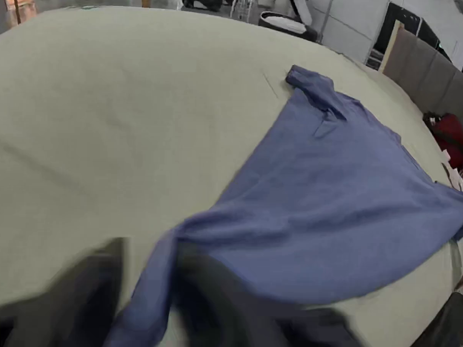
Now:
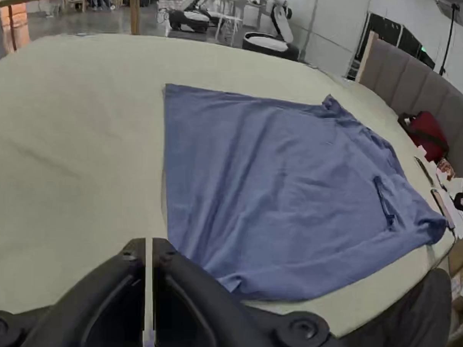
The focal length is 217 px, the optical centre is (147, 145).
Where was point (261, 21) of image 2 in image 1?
[277, 2]
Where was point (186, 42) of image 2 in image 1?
[197, 15]
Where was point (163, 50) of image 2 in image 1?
[172, 22]
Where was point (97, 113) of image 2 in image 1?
[94, 95]
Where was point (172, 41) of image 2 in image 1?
[183, 14]
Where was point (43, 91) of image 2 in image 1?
[34, 69]
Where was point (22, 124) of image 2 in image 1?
[4, 110]
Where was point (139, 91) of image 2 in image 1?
[147, 68]
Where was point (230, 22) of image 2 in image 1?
[245, 0]
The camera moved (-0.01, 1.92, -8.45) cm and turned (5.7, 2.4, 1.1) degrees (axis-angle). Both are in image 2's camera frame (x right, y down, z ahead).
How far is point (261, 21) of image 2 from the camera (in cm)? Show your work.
Match in image 1: (277, 2)
Lens distortion: too large to triangulate
Depth: about 378.8 cm
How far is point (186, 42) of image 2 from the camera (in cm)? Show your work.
Match in image 1: (197, 15)
Lens distortion: too large to triangulate
Depth: about 96.1 cm
